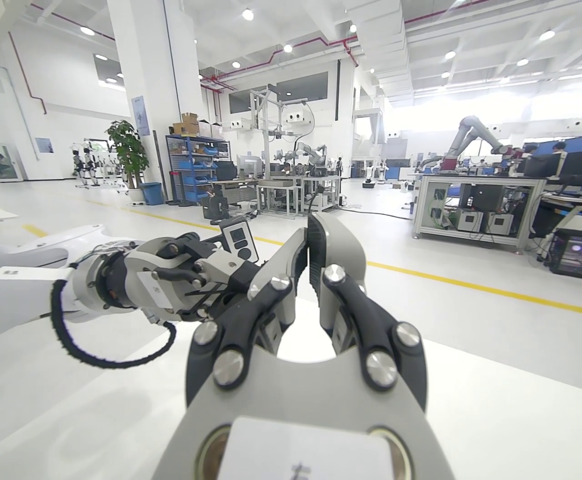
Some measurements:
Which has the larger depth value, the point at <482, 218> or the point at <139, 98>?
the point at <139, 98>
Which has the larger depth value, the point at <481, 319> or the point at <416, 88>?
the point at <416, 88>
Which has the larger depth value, the point at <399, 101> or the point at <208, 429>?
the point at <399, 101>
